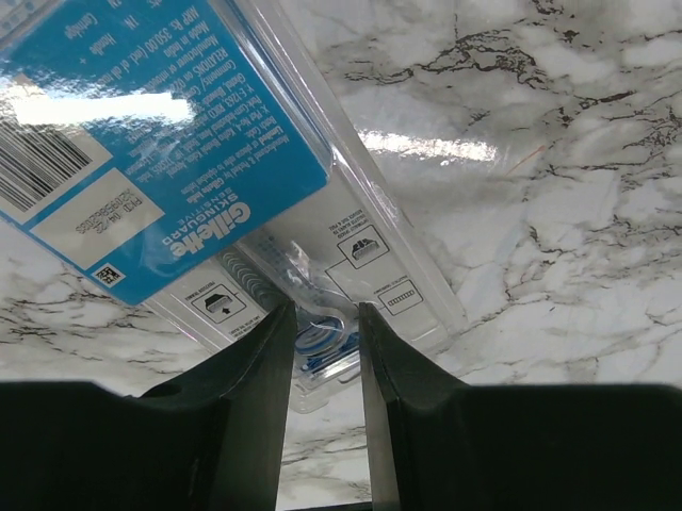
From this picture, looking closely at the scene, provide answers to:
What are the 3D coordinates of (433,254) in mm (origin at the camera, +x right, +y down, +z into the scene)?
(37, -2, 175)

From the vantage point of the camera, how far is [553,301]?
209mm

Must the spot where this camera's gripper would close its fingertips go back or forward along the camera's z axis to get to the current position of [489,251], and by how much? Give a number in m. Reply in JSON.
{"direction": "forward", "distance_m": 0.031}

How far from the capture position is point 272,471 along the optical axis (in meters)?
0.106

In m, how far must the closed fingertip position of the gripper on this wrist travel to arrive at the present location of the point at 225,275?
0.043

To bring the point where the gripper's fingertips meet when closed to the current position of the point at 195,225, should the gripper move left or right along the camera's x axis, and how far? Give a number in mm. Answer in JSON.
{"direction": "left", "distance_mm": 37}

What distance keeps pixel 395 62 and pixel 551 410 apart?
118 millimetres

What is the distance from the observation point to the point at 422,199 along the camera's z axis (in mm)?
158

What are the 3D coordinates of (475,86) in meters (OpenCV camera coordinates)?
(0.043, -0.057, 0.135)

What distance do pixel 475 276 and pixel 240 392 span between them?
138 millimetres

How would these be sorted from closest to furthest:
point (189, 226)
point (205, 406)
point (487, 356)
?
point (205, 406) < point (189, 226) < point (487, 356)

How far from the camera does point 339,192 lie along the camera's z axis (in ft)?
0.489

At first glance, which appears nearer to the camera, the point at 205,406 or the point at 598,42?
the point at 205,406

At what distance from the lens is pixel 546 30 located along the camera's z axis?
0.128 m

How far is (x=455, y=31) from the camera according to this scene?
0.405 feet

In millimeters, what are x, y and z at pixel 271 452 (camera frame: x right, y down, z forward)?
(-18, 49, 105)

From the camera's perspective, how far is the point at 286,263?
0.532 ft

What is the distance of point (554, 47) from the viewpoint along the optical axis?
0.433 feet

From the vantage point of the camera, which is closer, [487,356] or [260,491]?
[260,491]

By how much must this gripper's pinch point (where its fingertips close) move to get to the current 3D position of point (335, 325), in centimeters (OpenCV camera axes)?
(0.3, 0.9, 3.3)

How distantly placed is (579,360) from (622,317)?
0.119 feet

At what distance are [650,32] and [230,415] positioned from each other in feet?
0.553

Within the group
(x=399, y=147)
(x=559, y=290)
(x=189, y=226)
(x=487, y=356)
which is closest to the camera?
(x=189, y=226)

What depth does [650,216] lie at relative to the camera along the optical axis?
18.6 centimetres

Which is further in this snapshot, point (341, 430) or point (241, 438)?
point (341, 430)

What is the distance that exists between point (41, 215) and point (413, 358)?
10.6 cm

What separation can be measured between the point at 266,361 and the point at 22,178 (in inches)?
3.13
